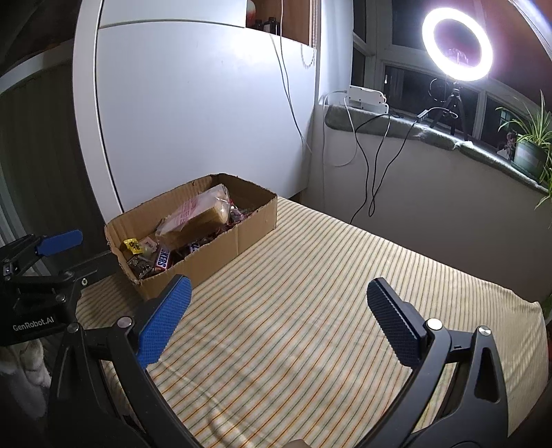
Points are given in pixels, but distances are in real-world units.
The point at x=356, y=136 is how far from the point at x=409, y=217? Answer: Taking depth into account, the point at x=409, y=217 and the point at x=356, y=136 are 30.2 cm apart.
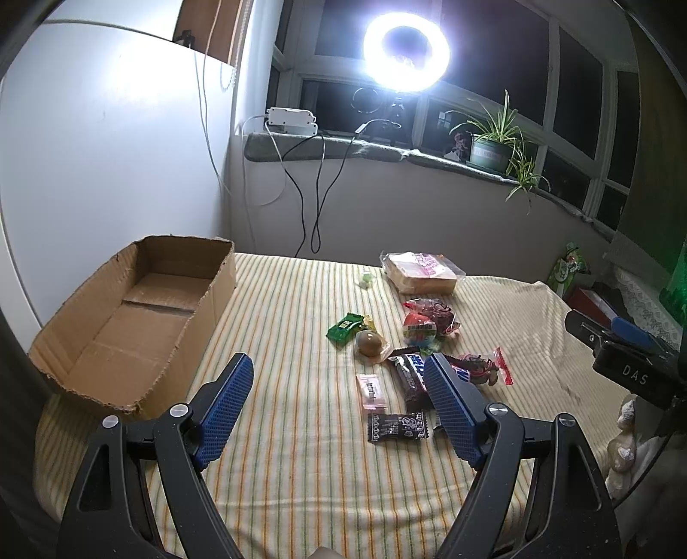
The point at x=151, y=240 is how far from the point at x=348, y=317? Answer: Taking depth into account, the point at x=348, y=317 and the point at x=151, y=240 are 30.3 cm apart.
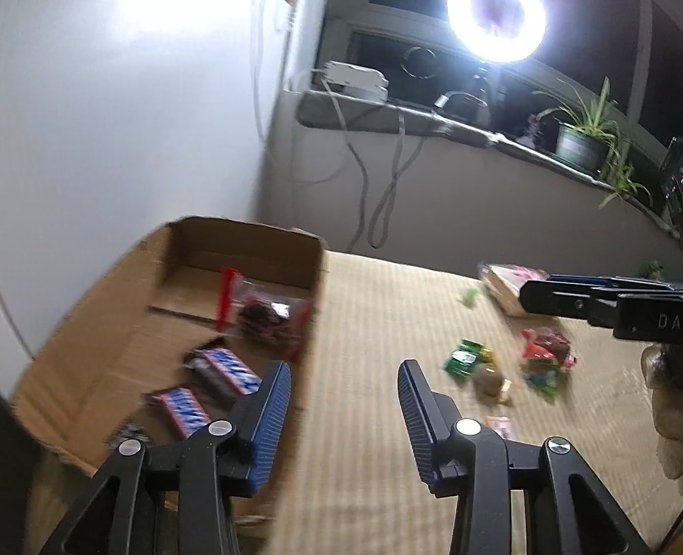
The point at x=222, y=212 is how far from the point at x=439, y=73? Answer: Taking depth into account, the point at x=439, y=73 and the point at x=222, y=212 are 123.7 cm apart.
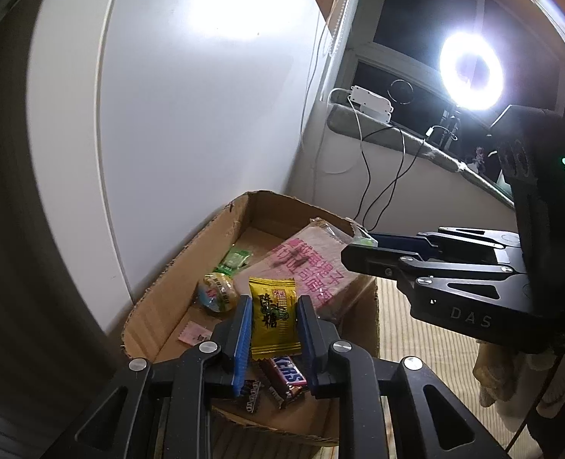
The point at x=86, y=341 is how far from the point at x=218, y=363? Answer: Taking depth into account, the point at x=218, y=363 and the point at x=86, y=341 are 12.6 cm apart.
